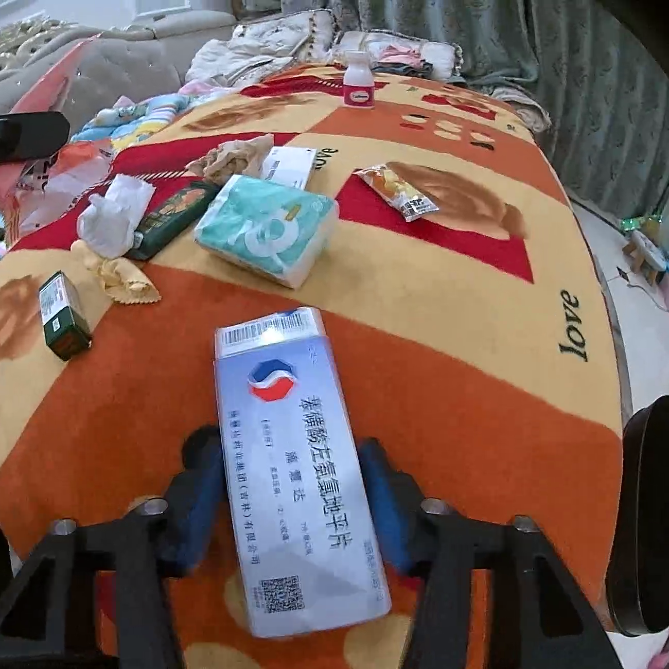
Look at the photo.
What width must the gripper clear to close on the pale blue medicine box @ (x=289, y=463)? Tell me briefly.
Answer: The pale blue medicine box @ (x=289, y=463) is roughly 1.8 inches across.
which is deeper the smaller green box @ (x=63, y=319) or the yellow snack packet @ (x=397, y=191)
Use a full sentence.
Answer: Between the yellow snack packet @ (x=397, y=191) and the smaller green box @ (x=63, y=319), the one that lies farther from the camera is the yellow snack packet.
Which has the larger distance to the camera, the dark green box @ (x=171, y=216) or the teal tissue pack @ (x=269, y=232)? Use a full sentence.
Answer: Of the dark green box @ (x=171, y=216) and the teal tissue pack @ (x=269, y=232), the one sitting further away is the dark green box.
